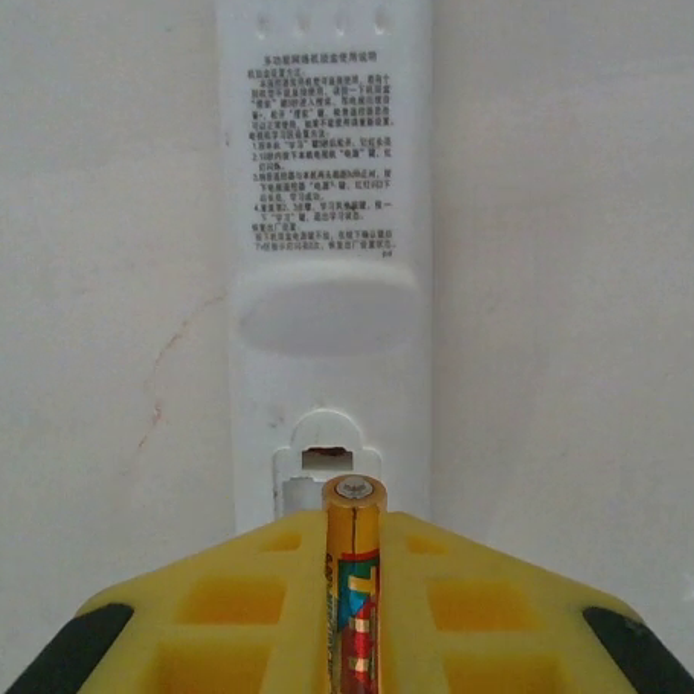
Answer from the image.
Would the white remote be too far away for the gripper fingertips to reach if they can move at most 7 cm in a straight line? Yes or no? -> yes
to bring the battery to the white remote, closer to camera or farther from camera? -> farther
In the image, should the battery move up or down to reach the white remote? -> up
